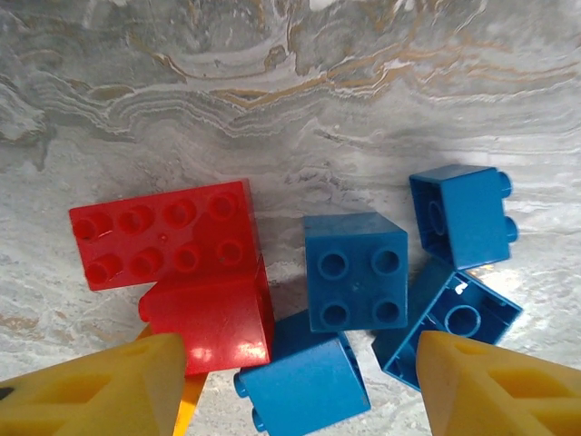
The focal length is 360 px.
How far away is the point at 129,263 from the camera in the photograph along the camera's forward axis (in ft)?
0.414

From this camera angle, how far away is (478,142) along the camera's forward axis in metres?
0.141

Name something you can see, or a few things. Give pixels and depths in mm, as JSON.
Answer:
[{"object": "red lego", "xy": [172, 245], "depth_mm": 128}, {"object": "blue lego", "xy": [304, 386], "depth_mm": 124}]

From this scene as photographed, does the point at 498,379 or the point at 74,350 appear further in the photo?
the point at 74,350

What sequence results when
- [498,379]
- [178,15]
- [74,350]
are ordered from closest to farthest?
1. [498,379]
2. [178,15]
3. [74,350]

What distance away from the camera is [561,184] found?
0.145m

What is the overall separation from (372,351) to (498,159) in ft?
0.317

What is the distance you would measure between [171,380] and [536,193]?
0.494ft

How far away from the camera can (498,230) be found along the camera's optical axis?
116 mm

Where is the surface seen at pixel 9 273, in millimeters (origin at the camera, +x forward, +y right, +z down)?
(149, -121, 23)

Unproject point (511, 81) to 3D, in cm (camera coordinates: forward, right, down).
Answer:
(13.7, 8.5, -5.4)

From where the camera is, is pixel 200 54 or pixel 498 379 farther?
pixel 200 54

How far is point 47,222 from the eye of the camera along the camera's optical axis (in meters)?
0.146

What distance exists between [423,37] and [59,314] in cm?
18.8

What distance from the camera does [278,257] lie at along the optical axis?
14.9 centimetres

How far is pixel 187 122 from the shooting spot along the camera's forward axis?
139 millimetres

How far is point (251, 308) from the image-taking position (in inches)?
4.71

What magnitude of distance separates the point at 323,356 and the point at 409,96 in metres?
0.102
